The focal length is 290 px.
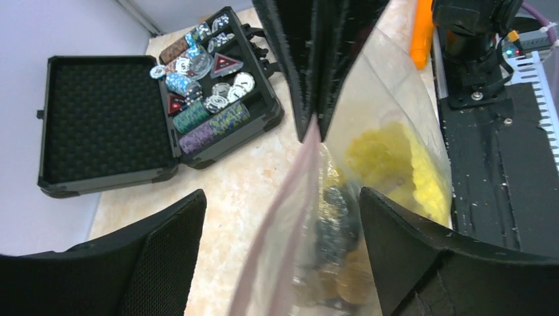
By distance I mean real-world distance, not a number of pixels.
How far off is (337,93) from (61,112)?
2.026ft

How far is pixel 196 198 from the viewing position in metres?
0.133

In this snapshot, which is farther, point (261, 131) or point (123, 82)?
point (123, 82)

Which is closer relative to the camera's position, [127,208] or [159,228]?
[159,228]

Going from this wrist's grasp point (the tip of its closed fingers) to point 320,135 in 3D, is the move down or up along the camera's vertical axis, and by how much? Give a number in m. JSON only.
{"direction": "up", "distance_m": 0.030}

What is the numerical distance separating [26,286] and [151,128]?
57.7 centimetres

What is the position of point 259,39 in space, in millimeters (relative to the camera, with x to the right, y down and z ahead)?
(-54, -261, 623)

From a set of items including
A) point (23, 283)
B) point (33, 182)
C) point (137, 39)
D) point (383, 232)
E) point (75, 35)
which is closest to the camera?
point (23, 283)

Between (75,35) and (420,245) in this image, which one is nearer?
(420,245)

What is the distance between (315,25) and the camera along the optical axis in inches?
3.67

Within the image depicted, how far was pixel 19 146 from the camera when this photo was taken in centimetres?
54.9

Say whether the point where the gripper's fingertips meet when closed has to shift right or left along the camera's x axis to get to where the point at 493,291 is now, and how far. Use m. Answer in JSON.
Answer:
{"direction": "right", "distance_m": 0.041}

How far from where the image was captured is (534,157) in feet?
1.159

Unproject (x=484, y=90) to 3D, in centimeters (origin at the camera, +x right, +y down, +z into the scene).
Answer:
(27.9, -9.4, 39.3)

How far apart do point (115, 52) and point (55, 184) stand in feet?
1.495

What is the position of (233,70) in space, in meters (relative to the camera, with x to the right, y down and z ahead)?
(-0.098, -0.172, 0.554)

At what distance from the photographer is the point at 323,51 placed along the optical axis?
103 millimetres

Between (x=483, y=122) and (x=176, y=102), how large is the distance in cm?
53.3

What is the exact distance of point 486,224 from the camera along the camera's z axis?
1.153ft

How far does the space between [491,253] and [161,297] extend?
3.88 inches

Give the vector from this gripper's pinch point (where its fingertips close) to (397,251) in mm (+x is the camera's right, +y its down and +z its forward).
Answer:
(40, 14, -49)

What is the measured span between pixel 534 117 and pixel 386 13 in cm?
30.3

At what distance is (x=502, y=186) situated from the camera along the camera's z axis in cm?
35.8

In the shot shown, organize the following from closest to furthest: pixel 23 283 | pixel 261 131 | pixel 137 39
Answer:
pixel 23 283 → pixel 261 131 → pixel 137 39

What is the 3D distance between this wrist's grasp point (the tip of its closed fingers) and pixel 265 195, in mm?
345

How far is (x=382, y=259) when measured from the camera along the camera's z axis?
0.115m

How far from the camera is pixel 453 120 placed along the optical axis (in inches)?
16.22
